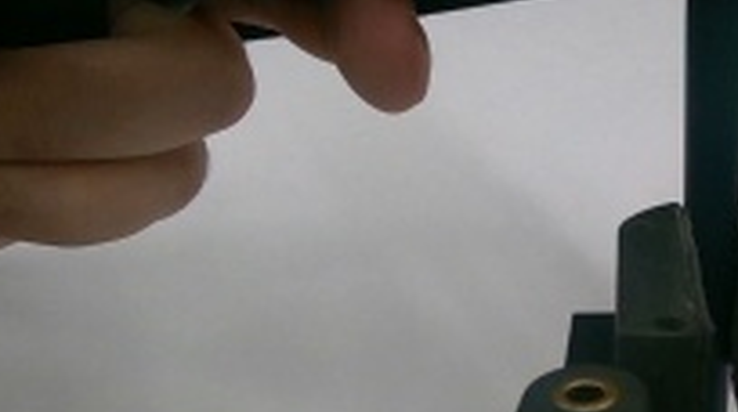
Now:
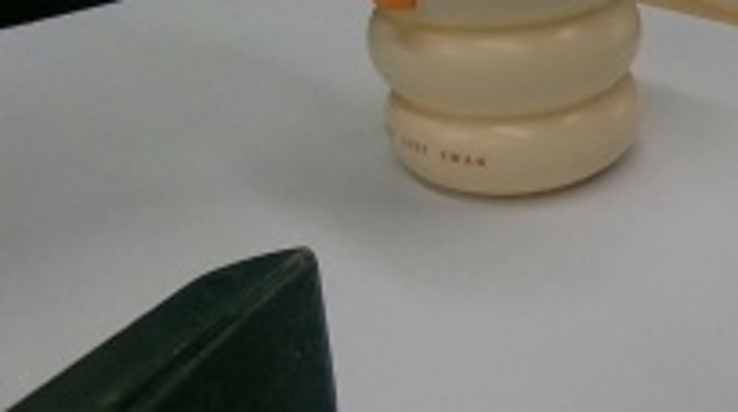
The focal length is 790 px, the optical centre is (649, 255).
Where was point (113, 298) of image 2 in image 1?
out of view
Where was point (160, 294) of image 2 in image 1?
out of view
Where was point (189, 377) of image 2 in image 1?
on the gripper
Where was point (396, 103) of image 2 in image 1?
out of view
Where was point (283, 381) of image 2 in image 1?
on the gripper
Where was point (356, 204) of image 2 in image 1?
out of view
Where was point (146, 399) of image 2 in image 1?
on the gripper
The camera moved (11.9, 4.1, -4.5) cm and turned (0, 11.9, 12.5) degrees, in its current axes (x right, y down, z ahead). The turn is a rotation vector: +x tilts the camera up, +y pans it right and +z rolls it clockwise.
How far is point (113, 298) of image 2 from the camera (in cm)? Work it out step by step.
Same point in image 1: out of view, so can't triangulate
Estimated depth ~ 24.9 cm
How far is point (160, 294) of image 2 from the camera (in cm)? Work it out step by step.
Same point in image 1: out of view, so can't triangulate
Estimated depth ~ 25.0 cm
